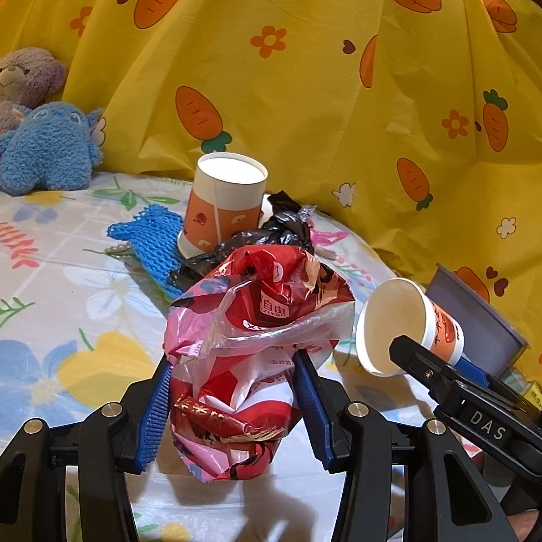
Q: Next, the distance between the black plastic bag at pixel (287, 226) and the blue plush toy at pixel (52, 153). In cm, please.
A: 37.8 centimeters
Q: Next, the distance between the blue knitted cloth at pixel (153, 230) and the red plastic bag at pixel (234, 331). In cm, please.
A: 18.5 centimeters
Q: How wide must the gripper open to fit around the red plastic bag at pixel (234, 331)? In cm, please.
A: 5.4 centimeters
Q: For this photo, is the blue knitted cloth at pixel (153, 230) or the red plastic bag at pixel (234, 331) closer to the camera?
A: the red plastic bag
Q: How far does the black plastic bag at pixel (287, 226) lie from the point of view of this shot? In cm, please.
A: 22.0 centimeters
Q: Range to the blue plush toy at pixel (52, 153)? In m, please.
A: 0.323 meters
